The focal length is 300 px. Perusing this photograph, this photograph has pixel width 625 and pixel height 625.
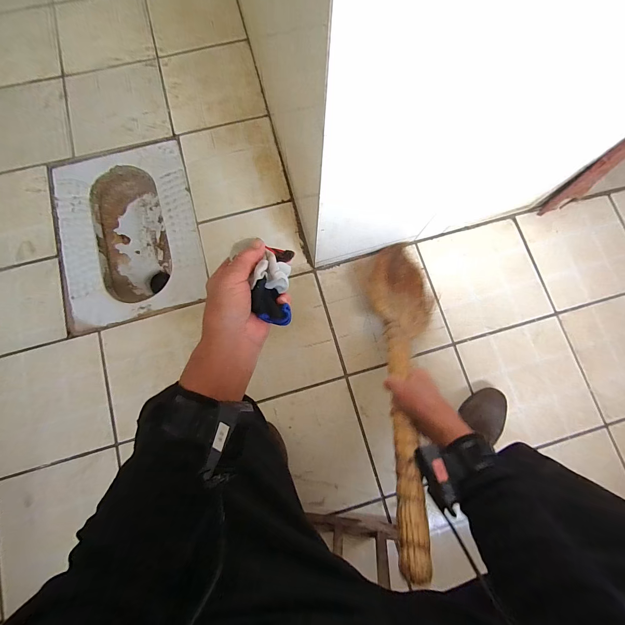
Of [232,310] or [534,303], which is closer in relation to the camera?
[232,310]

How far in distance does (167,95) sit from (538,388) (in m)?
1.42

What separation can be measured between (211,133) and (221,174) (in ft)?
0.50

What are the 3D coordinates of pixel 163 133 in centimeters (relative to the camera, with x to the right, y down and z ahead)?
(-47.5, -57.1, 95.6)

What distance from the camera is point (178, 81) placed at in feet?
3.21

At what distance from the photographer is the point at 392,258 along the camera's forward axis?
83.0 centimetres

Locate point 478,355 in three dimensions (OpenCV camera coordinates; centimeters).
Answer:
(45.8, 11.8, 82.5)

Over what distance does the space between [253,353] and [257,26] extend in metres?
1.22

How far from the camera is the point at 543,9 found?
577mm

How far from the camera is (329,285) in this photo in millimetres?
854

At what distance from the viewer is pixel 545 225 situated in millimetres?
886

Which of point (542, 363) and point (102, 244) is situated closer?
point (542, 363)

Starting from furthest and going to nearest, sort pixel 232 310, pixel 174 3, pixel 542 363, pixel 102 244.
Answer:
pixel 174 3, pixel 102 244, pixel 542 363, pixel 232 310

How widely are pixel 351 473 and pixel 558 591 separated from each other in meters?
0.49

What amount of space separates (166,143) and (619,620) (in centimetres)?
128.9

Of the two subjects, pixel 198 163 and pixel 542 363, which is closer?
pixel 542 363

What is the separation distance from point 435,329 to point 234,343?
657 millimetres

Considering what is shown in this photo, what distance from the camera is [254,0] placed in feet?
3.35

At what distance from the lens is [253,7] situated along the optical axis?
3.349ft

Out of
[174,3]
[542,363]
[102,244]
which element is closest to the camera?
[542,363]

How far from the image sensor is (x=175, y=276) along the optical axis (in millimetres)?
870

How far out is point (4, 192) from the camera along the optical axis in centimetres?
88.6

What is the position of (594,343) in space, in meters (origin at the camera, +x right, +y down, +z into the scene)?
(0.784, 0.086, 0.832)
